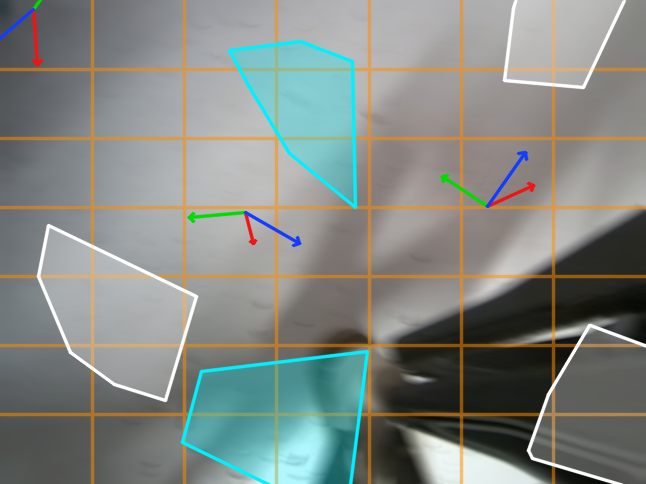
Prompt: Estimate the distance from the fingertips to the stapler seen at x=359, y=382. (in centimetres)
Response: Roughly 1.8 cm

